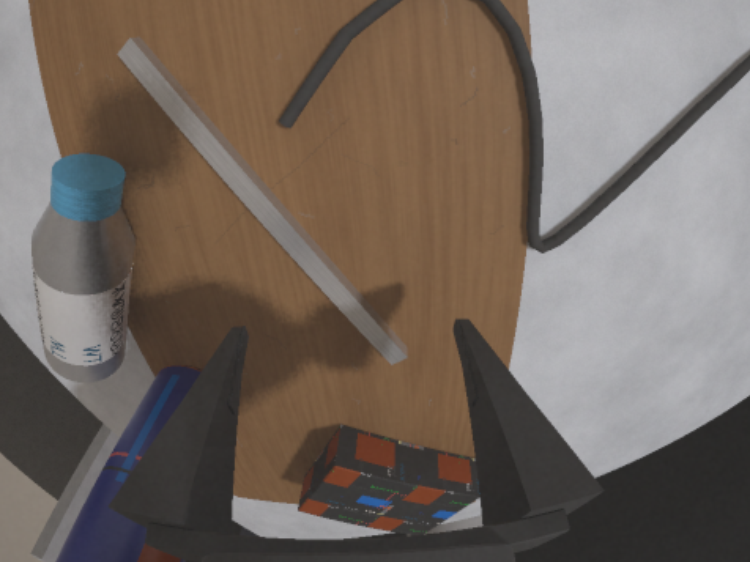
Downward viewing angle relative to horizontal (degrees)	57
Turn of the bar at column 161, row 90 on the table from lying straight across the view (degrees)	54
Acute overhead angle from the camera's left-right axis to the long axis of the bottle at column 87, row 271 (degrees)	63
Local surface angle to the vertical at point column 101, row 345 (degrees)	31
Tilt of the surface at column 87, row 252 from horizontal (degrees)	49
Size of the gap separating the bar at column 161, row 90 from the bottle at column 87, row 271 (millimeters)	28
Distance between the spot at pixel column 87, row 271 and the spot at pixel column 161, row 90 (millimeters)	72
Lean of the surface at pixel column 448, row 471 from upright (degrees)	0
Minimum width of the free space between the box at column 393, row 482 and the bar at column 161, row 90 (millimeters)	62
